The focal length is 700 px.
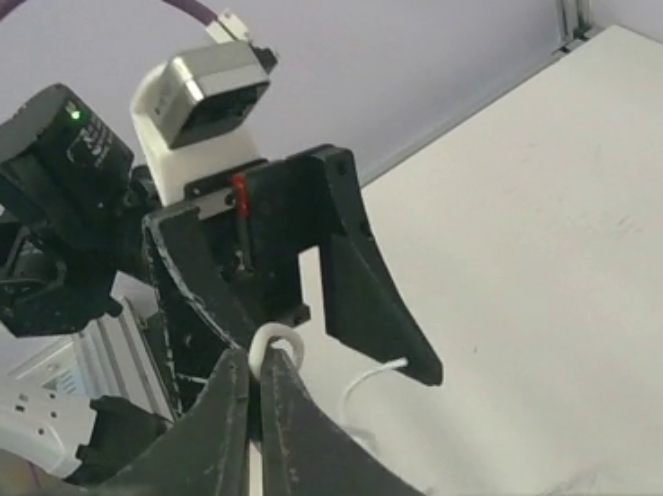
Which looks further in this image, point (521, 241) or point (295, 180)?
point (521, 241)

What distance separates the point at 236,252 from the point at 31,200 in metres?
0.118

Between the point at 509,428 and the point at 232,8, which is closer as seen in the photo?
the point at 509,428

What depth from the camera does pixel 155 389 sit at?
80.5 cm

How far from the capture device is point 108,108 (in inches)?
30.47

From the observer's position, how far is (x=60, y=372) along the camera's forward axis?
883 millimetres

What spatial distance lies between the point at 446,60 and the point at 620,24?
0.726 ft

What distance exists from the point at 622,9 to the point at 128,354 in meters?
0.755

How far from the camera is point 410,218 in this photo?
844 mm

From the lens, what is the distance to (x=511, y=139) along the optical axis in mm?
883

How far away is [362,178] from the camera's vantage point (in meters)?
0.981

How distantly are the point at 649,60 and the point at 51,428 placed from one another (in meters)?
0.792

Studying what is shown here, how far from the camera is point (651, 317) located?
66.7 centimetres

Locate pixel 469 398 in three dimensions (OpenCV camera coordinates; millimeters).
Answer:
(129, 142, 672)

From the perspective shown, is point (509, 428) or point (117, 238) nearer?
point (117, 238)

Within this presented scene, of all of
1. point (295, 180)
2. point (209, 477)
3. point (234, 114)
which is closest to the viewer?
point (209, 477)

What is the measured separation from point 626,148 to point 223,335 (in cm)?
66.0

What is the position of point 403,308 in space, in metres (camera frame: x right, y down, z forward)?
(0.033, 0.029, 0.339)

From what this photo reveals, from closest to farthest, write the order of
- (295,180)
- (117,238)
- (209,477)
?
(209,477), (295,180), (117,238)

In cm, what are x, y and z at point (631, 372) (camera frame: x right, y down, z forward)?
(26.2, 11.1, 63.8)

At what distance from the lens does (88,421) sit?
1.938ft

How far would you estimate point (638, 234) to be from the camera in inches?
28.78

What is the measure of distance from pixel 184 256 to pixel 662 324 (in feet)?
1.722
